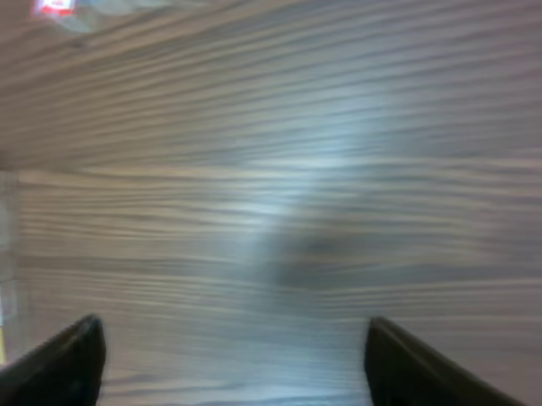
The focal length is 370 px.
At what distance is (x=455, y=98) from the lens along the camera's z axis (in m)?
0.25

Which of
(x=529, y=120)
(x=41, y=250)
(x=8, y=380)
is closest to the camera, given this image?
(x=8, y=380)

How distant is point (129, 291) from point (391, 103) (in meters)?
0.24

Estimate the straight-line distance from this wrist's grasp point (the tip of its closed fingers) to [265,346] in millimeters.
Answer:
186

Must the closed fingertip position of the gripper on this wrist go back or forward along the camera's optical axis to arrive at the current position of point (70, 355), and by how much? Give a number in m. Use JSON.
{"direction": "back", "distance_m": 0.023}

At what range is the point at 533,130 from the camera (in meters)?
0.24

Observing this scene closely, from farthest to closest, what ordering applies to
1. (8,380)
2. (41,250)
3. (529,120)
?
(41,250) > (529,120) > (8,380)

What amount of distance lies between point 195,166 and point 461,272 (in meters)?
0.19

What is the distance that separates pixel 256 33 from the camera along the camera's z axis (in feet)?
0.86

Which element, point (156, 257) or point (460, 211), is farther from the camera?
point (156, 257)

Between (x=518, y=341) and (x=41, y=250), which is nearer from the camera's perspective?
(x=518, y=341)

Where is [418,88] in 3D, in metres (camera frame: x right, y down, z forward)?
(0.096, -0.075, 0.250)

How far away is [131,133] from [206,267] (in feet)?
0.39

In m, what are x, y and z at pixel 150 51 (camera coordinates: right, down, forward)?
(-0.092, -0.117, 0.271)

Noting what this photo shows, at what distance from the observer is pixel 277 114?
0.26 m

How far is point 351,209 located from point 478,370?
0.13m

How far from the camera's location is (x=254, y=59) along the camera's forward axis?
0.26m

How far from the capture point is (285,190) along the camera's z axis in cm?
26.2

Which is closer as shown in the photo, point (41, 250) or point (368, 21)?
point (368, 21)

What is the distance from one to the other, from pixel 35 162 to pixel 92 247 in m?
0.09

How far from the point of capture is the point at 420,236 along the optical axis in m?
0.25

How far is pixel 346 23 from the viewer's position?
254 millimetres

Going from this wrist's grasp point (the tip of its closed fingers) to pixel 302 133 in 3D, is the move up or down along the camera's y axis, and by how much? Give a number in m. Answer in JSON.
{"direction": "up", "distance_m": 0.083}

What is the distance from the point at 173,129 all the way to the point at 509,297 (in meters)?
0.25

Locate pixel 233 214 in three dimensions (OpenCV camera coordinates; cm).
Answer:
(-2.8, 0.9, 26.7)

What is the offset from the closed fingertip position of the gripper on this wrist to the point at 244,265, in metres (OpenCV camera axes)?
(-0.010, 0.011, 0.173)

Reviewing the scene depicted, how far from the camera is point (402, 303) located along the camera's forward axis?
0.26m
